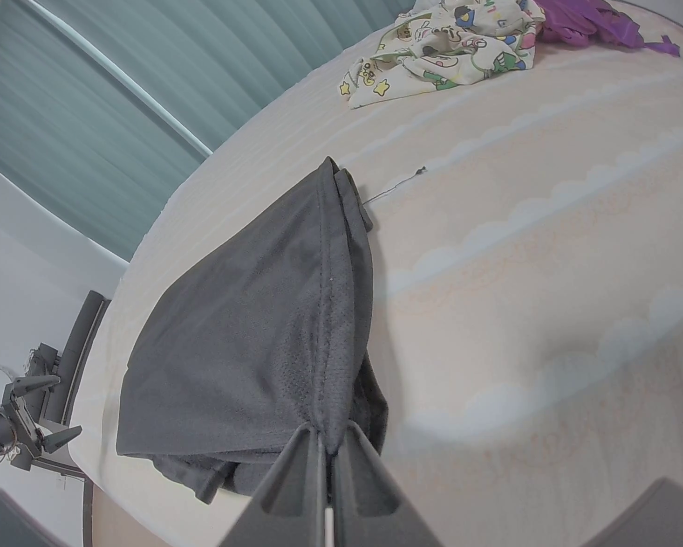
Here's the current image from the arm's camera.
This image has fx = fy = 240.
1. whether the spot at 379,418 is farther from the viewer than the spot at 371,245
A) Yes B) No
B)
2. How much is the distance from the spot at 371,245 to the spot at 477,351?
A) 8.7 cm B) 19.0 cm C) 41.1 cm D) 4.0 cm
A)
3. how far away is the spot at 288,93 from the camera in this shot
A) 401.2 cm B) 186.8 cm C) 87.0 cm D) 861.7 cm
C)
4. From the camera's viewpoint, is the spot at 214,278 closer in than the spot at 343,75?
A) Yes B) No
A)
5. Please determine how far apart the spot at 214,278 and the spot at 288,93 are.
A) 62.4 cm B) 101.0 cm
B)
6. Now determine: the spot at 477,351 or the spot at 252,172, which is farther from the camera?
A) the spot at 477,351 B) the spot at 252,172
B)
